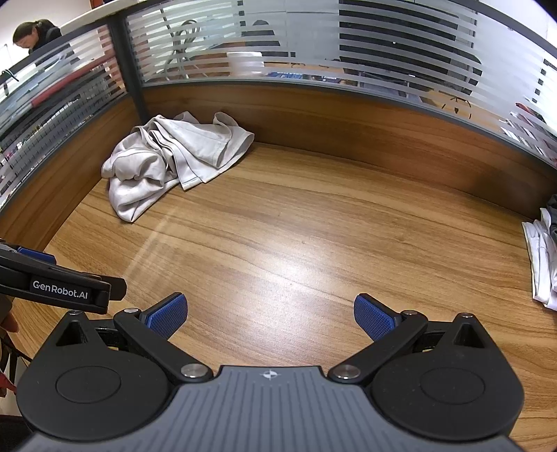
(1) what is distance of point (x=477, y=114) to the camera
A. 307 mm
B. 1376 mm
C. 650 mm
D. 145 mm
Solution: A. 307 mm
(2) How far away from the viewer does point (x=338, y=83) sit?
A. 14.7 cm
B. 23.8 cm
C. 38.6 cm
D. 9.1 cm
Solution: C. 38.6 cm
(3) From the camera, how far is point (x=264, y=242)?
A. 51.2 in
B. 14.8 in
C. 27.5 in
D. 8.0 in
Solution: B. 14.8 in
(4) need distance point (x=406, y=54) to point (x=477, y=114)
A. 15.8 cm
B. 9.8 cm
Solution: A. 15.8 cm
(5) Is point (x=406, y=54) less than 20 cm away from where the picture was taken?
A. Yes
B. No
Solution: B. No
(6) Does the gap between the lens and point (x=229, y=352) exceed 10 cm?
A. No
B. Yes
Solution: B. Yes
